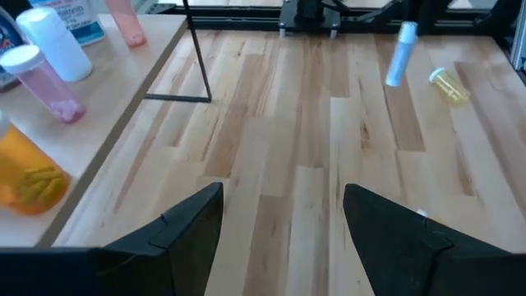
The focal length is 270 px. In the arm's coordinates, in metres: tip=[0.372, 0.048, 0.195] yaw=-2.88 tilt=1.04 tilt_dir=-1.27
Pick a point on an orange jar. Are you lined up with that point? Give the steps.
Orange jar: pixel (34, 179)
Where the gripper would land if lowered vertically: below the image
Error right in the image: about -0.159 m
Error up in the image: about 0.037 m
Image right, in the arm's axes = (cos(yaw), sin(yaw)) = (cos(-2.88), sin(-2.88)) = (-0.966, -0.259)
Image up, in the arm's axes = (-sin(yaw), cos(yaw)) = (0.259, -0.966)
Move = error right * image right + error up * image up = -0.159 * (-0.966, -0.259) + 0.037 * (0.259, -0.966) = (0.163, 0.005) m
Goal = tip + move = (0.372, 0.048) + (0.163, 0.005) = (0.535, 0.053) m
Distance to move = sqrt(0.163^2 + 0.005^2) = 0.163 m
Lined up (within 0.02 m)? 0.163 >= 0.02, so no
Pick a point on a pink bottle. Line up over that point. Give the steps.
Pink bottle: pixel (22, 61)
Where the gripper would land if lowered vertically: below the image
Error right in the image: about -0.182 m
Error up in the image: about 0.113 m
Image right, in the arm's axes = (cos(yaw), sin(yaw)) = (cos(-2.88), sin(-2.88)) = (-0.966, -0.259)
Image up, in the arm's axes = (-sin(yaw), cos(yaw)) = (0.259, -0.966)
Move = error right * image right + error up * image up = -0.182 * (-0.966, -0.259) + 0.113 * (0.259, -0.966) = (0.205, -0.062) m
Goal = tip + move = (0.372, 0.048) + (0.205, -0.062) = (0.577, -0.014) m
Distance to move = sqrt(0.205^2 + (-0.062)^2) = 0.214 m
Already lined up (within 0.02 m)? 0.214 >= 0.02, so no
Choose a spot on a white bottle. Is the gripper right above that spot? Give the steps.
White bottle: pixel (41, 24)
Where the gripper would land if lowered vertically: below the image
Error right in the image: about -0.205 m
Error up in the image: about 0.176 m
Image right, in the arm's axes = (cos(yaw), sin(yaw)) = (cos(-2.88), sin(-2.88)) = (-0.966, -0.259)
Image up, in the arm's axes = (-sin(yaw), cos(yaw)) = (0.259, -0.966)
Move = error right * image right + error up * image up = -0.205 * (-0.966, -0.259) + 0.176 * (0.259, -0.966) = (0.244, -0.117) m
Goal = tip + move = (0.372, 0.048) + (0.244, -0.117) = (0.616, -0.069) m
Distance to move = sqrt(0.244^2 + (-0.117)^2) = 0.271 m
Lined up (within 0.02 m)? 0.271 >= 0.02, so no
